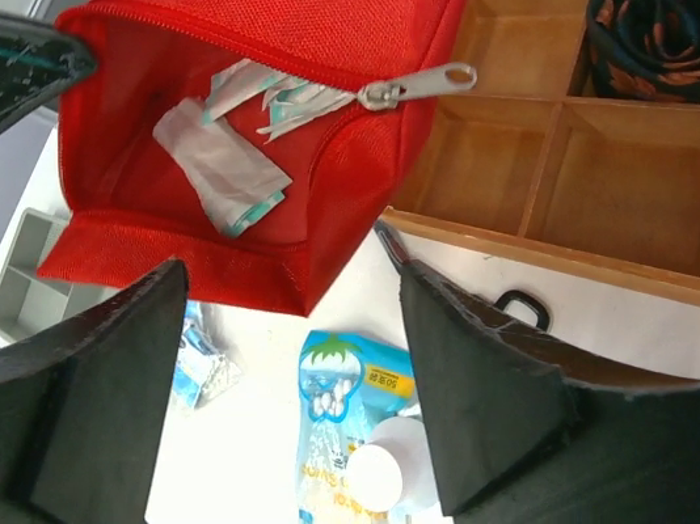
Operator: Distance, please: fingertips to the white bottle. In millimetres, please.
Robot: 136 mm, roughly.
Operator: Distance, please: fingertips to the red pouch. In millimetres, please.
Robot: 74 mm, roughly.
